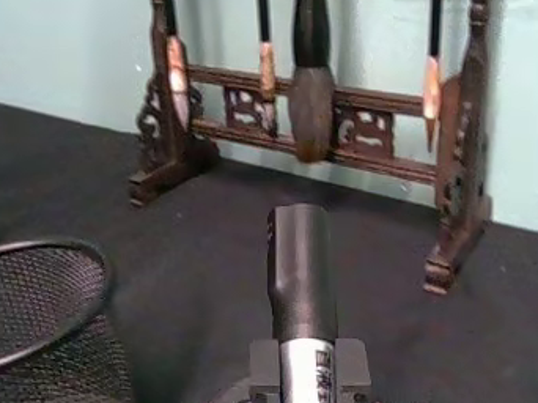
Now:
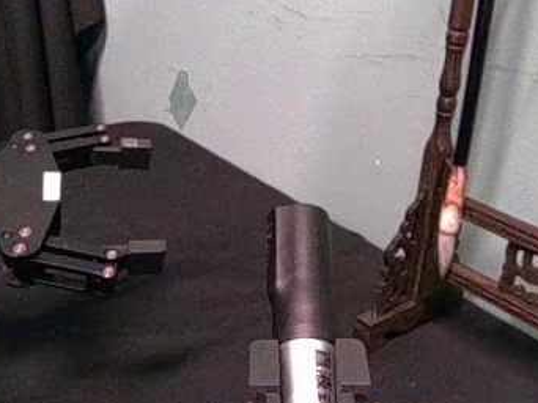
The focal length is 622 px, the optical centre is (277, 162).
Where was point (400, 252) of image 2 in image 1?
[150, 119]
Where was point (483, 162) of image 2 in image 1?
[206, 39]
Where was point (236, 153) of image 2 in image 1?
[26, 97]
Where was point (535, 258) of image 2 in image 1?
[241, 94]
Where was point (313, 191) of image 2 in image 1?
[96, 109]
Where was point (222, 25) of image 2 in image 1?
out of view
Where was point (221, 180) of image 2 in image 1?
[14, 121]
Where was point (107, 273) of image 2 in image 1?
out of view
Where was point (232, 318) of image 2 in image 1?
[30, 209]
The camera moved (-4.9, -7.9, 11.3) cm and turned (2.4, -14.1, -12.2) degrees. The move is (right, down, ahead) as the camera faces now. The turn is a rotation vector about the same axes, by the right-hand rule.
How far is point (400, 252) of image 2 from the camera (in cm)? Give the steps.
Same point in image 1: (150, 119)
Lens distortion: small
Corrected for the turn = (150, 119) rotated by (-2.4, 14.1, 12.2) degrees = (313, 136)
Shift in y = 136 - 252 = -116 px
Pixels from centre = 136 - 162 = -26 px
Depth = (focal length × move down - pixels from centre × move ahead) / shift = (622 × (-7.9) - (-26) × 11.3) / (-116) = (-4913.8 - (-293.8)) / (-116) = -4620 / (-116) = 39.8 cm
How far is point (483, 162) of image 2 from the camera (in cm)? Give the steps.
Same point in image 1: (206, 39)
Lens distortion: small
Corrected for the turn = (206, 39) rotated by (-2.4, 14.1, 12.2) degrees = (384, 69)
Shift in x = 384 - 483 = -99 px
Pixels from centre = 384 - 277 = 107 px
Depth = (focal length × move right - pixels from centre × move ahead) / shift = (622 × (-4.9) - 107 × 11.3) / (-99) = (-3047.8 - 1209.1) / (-99) = -4256.9 / (-99) = 43.0 cm
